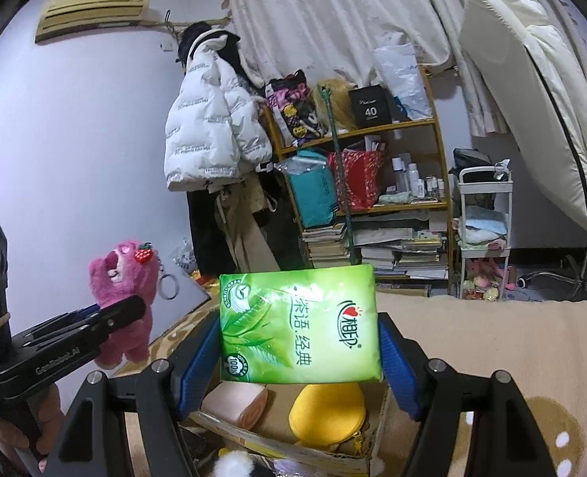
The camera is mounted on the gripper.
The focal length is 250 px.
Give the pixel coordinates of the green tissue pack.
(300, 326)
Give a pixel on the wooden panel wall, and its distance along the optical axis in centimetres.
This image doesn't seem to have a wooden panel wall in it.
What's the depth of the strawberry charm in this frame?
About 17.9 cm.
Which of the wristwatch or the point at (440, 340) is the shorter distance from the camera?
I can't spot any wristwatch.
